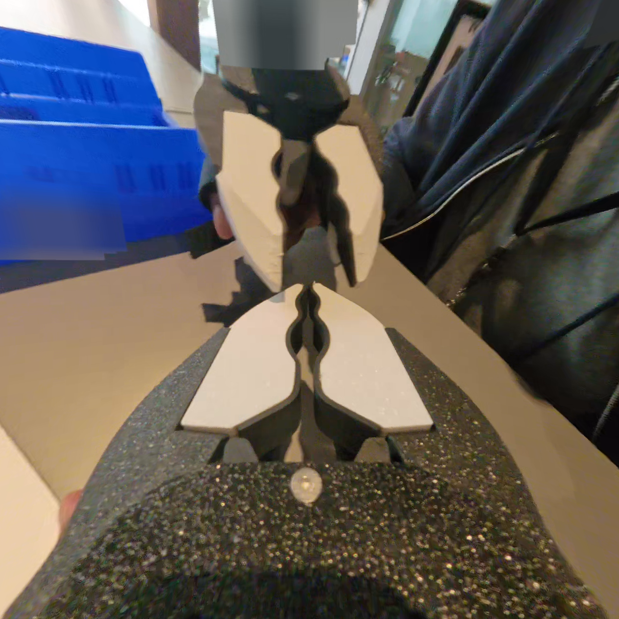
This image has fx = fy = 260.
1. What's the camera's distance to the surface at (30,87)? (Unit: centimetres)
approximately 26.6cm
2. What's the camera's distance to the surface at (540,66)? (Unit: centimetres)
approximately 23.1cm
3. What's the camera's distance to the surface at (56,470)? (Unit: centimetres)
approximately 13.7cm
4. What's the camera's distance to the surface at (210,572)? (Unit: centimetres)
approximately 3.9cm
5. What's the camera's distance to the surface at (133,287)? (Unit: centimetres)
approximately 21.9cm
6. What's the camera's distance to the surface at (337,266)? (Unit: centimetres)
approximately 31.2cm
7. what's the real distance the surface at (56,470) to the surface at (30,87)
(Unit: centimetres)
approximately 37.0cm
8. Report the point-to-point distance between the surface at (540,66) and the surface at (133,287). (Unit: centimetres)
approximately 40.5cm
